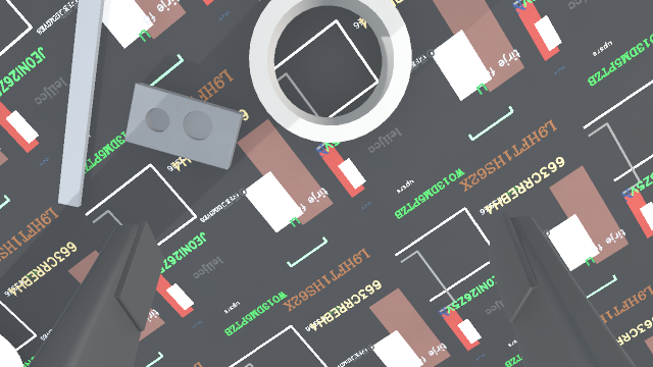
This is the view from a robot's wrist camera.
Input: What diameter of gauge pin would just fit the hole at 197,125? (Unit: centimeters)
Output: 2.1 cm
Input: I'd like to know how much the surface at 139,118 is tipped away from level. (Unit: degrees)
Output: 0 deg
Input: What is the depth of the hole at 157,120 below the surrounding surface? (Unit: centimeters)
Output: 0.8 cm
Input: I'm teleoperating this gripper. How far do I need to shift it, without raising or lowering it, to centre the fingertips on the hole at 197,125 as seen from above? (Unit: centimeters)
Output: 8.3 cm
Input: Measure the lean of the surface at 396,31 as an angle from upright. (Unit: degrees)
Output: 90 deg
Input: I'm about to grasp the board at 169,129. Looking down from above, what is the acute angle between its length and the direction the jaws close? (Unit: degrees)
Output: 18 deg
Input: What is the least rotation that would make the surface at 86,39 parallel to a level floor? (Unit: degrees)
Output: 0 deg
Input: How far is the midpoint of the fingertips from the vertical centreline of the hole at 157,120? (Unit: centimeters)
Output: 11.0 cm
